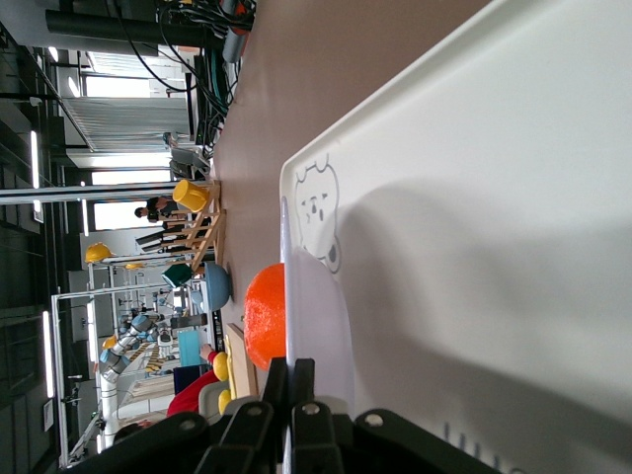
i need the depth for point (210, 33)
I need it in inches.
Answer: 31.9
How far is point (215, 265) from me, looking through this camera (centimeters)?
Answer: 103.3
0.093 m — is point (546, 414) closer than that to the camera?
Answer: no
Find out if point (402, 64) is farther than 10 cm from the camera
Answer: yes
